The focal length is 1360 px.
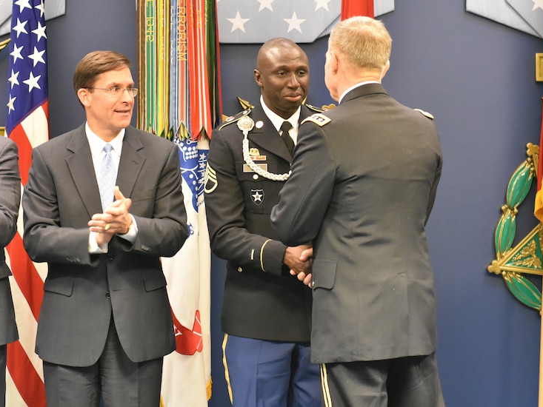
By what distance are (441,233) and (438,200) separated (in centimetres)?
17

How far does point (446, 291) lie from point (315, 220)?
3230mm

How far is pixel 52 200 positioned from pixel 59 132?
2.44 metres

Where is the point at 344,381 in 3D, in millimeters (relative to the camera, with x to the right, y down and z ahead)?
(202, 495, 3781)

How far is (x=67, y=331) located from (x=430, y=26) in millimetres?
3112

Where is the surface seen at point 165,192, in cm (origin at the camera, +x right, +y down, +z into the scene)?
(-36, -4, 467)

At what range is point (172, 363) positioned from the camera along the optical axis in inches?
248

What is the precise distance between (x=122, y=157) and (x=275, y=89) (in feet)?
2.12

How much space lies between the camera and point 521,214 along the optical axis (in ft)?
22.4

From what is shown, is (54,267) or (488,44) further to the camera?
(488,44)

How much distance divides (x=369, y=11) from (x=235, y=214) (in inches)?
71.8

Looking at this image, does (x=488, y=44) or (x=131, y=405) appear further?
(x=488, y=44)

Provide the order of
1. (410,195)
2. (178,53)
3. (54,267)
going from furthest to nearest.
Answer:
(178,53), (54,267), (410,195)

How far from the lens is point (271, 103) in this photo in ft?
16.2

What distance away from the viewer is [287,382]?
4.66 meters

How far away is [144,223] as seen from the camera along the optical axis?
14.3ft

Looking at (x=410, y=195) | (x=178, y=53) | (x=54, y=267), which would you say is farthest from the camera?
(x=178, y=53)

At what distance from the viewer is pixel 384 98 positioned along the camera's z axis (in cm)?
394

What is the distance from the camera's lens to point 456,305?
6.92 m

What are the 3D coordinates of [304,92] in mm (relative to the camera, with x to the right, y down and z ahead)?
(119, -406, 4949)

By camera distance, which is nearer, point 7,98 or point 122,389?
point 122,389

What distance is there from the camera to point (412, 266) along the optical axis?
3849 millimetres

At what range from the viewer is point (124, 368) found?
4.45 metres
